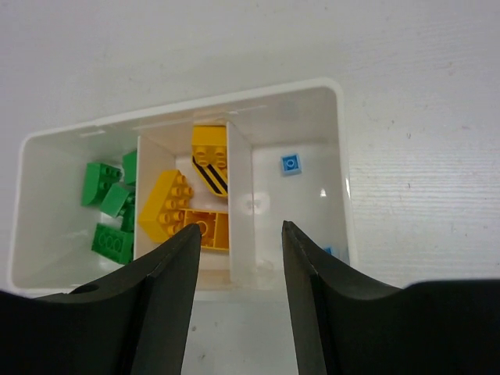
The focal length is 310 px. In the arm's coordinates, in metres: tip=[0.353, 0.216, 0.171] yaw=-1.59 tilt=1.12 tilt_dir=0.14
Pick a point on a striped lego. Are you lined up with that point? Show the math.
Striped lego: pixel (210, 164)
Spot straight below the gripper: (295, 243)
Offset right in the picture ≈ -0.066 m
Offset up in the picture ≈ 0.070 m
Picture right, in the arm's axes = (cos(yaw), sin(yaw)) = (cos(-1.59), sin(-1.59)) = (-0.019, -1.000)
Picture up, in the arm's axes = (-sin(yaw), cos(yaw)) = (1.000, -0.019)
Move = offset right * picture right + offset up * picture up = -0.066 * (-0.019, -1.000) + 0.070 * (1.000, -0.019) = (0.071, 0.065) m
New position = tip + move = (0.353, 0.216) + (0.071, 0.065) = (0.424, 0.281) m
Distance to move = sqrt(0.071^2 + 0.065^2) = 0.096 m
Lined up (within 0.02 m)? 0.096 >= 0.02, so no
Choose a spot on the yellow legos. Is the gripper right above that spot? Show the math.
Yellow legos: pixel (166, 205)
Spot straight below the gripper: (295, 243)
Offset right in the picture ≈ -0.102 m
Offset up in the picture ≈ 0.033 m
Picture right, in the arm's axes = (cos(yaw), sin(yaw)) = (cos(-1.59), sin(-1.59)) = (-0.019, -1.000)
Picture up, in the arm's axes = (-sin(yaw), cos(yaw)) = (1.000, -0.019)
Move = offset right * picture right + offset up * picture up = -0.102 * (-0.019, -1.000) + 0.033 * (1.000, -0.019) = (0.035, 0.101) m
New position = tip + move = (0.353, 0.216) + (0.035, 0.101) = (0.388, 0.317) m
Distance to move = sqrt(0.035^2 + 0.101^2) = 0.107 m
Lined up (within 0.02 m)? 0.107 >= 0.02, so no
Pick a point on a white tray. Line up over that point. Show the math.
White tray: pixel (265, 106)
Spot straight below the gripper: (295, 243)
Offset right in the picture ≈ -0.003 m
Offset up in the picture ≈ 0.096 m
Picture right, in the arm's axes = (cos(yaw), sin(yaw)) = (cos(-1.59), sin(-1.59)) = (-0.019, -1.000)
Picture up, in the arm's axes = (-sin(yaw), cos(yaw)) = (1.000, -0.019)
Move = offset right * picture right + offset up * picture up = -0.003 * (-0.019, -1.000) + 0.096 * (1.000, -0.019) = (0.096, 0.001) m
New position = tip + move = (0.353, 0.216) + (0.096, 0.001) = (0.449, 0.217) m
Distance to move = sqrt(0.096^2 + 0.001^2) = 0.096 m
Lined up already (within 0.02 m)? 0.096 >= 0.02, so no
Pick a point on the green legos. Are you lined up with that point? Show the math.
Green legos: pixel (106, 206)
Spot straight below the gripper: (295, 243)
Offset right in the picture ≈ -0.183 m
Offset up in the picture ≈ 0.039 m
Picture right, in the arm's axes = (cos(yaw), sin(yaw)) = (cos(-1.59), sin(-1.59)) = (-0.019, -1.000)
Picture up, in the arm's axes = (-sin(yaw), cos(yaw)) = (1.000, -0.019)
Move = offset right * picture right + offset up * picture up = -0.183 * (-0.019, -1.000) + 0.039 * (1.000, -0.019) = (0.042, 0.182) m
New position = tip + move = (0.353, 0.216) + (0.042, 0.182) = (0.395, 0.398) m
Distance to move = sqrt(0.042^2 + 0.182^2) = 0.187 m
Lined up (within 0.02 m)? 0.187 >= 0.02, so no
